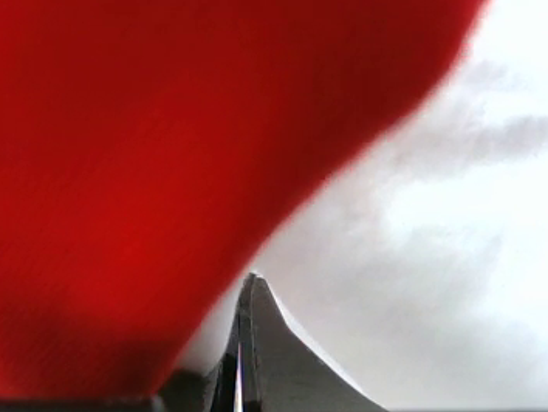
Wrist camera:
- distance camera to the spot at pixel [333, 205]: 8.5 inches
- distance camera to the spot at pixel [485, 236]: 8.5 inches
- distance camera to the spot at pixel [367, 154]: 8.4 inches
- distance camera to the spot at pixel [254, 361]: 3.8 inches
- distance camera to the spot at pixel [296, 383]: 3.3 inches
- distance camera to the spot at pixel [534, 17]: 8.1 inches
